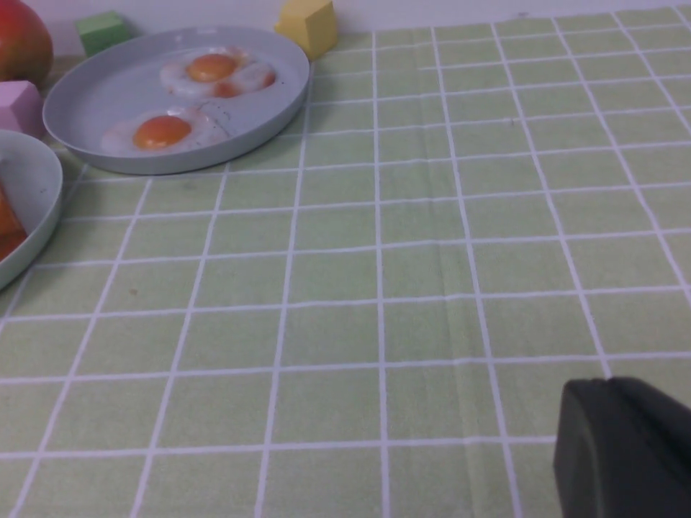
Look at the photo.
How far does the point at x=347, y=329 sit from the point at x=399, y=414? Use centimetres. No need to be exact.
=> 5 cm.
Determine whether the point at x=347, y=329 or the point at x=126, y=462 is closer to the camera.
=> The point at x=126, y=462.
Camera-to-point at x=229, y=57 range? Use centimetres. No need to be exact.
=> 51 cm.
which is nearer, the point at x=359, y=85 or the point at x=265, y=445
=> The point at x=265, y=445.
